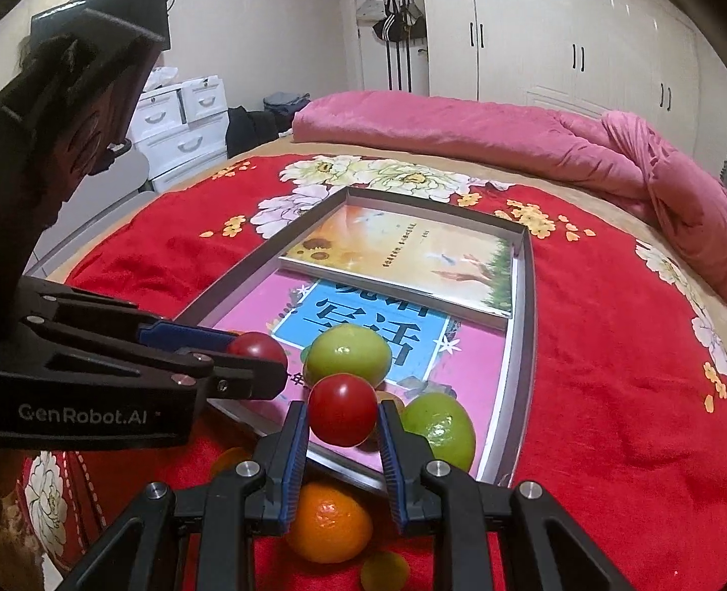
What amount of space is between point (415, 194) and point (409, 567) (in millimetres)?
411

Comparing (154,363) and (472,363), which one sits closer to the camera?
(154,363)

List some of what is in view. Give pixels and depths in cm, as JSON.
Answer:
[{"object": "small yellow-green fruit", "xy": [384, 574], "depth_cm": 9.3}]

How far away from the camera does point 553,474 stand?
0.129 m

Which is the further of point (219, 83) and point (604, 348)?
point (219, 83)

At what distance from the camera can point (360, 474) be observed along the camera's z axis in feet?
0.391

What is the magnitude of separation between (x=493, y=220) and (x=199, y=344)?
1.026ft

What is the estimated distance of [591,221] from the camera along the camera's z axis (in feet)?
1.163

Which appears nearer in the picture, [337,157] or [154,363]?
[154,363]

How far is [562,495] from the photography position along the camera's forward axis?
0.118 m

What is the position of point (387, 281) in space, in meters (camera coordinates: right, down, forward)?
(0.019, -0.011, 0.244)

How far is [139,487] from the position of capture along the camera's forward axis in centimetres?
12.2

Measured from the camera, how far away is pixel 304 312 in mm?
236

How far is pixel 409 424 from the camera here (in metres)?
0.128

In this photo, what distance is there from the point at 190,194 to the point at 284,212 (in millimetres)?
232

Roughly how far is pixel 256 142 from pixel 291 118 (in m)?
0.442

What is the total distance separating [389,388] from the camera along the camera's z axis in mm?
183

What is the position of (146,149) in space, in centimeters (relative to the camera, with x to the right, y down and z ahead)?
(-91.5, -67.1, 99.1)
